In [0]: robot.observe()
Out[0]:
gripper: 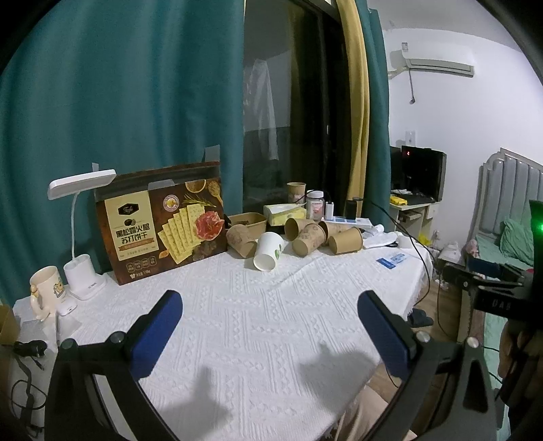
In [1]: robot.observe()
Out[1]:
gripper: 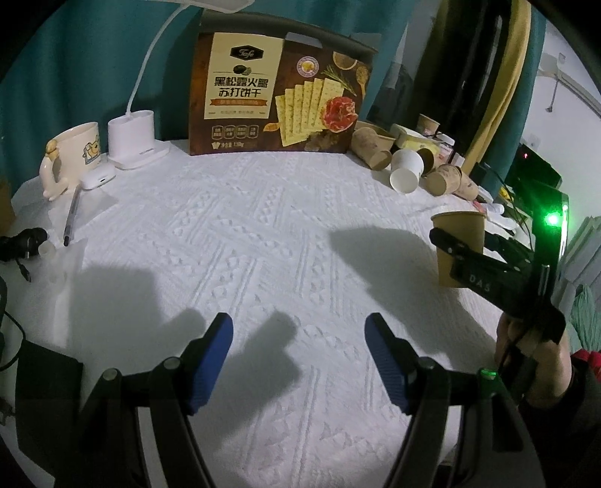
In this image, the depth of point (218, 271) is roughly 0.192 meters.
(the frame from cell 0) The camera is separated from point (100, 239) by 0.460 meters.
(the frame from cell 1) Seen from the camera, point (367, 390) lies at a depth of 0.145 meters.
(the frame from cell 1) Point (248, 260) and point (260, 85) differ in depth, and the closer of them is point (248, 260).
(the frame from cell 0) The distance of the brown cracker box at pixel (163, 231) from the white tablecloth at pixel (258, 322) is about 0.316 meters.
